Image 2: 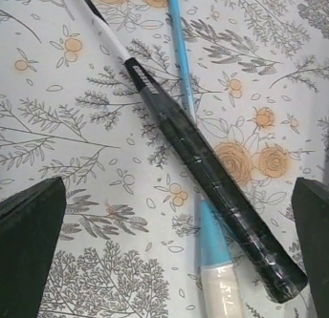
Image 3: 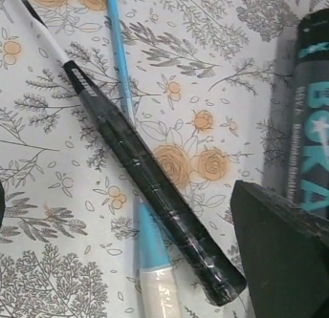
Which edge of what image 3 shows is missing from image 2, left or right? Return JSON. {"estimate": "right"}
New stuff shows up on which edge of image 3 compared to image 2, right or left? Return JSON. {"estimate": "right"}
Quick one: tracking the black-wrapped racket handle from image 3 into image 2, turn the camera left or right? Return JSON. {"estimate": "right"}
